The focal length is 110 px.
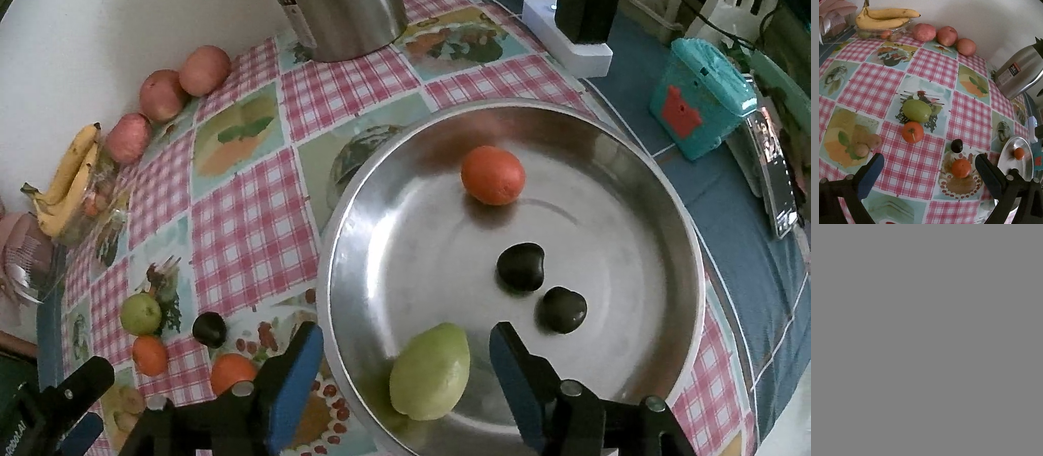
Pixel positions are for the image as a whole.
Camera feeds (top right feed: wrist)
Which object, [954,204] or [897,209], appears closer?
[897,209]

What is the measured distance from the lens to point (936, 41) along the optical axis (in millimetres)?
350

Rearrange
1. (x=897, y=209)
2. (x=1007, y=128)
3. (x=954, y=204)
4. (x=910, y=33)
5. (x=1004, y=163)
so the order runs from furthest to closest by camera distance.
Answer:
(x=910, y=33), (x=1007, y=128), (x=1004, y=163), (x=954, y=204), (x=897, y=209)

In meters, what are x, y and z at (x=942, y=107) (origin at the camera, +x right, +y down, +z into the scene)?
(0.025, -0.008, 0.235)

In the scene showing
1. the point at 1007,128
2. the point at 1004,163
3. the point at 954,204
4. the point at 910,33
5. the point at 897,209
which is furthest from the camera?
the point at 910,33

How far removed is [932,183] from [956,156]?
0.237 ft

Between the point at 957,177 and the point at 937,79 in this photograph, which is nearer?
the point at 957,177

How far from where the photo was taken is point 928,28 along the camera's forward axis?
0.280 metres

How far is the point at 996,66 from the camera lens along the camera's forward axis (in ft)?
1.342

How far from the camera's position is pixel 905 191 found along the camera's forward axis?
0.490 feet

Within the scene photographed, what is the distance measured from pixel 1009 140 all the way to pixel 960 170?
0.157 metres

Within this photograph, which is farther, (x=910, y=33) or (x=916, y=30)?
(x=910, y=33)

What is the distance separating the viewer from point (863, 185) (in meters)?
0.057

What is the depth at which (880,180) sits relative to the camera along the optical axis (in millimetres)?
146

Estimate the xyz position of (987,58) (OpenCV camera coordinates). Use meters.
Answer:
(0.244, -0.239, 0.391)

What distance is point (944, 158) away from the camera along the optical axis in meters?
0.194

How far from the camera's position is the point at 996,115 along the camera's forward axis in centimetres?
28.1

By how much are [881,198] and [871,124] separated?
0.138 meters

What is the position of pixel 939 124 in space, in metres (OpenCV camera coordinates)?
(0.016, 0.025, 0.218)

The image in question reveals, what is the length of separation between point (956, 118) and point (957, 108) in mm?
25

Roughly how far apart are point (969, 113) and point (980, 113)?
0.124ft

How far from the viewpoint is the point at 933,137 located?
20.4 centimetres

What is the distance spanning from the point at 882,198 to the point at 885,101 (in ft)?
0.607
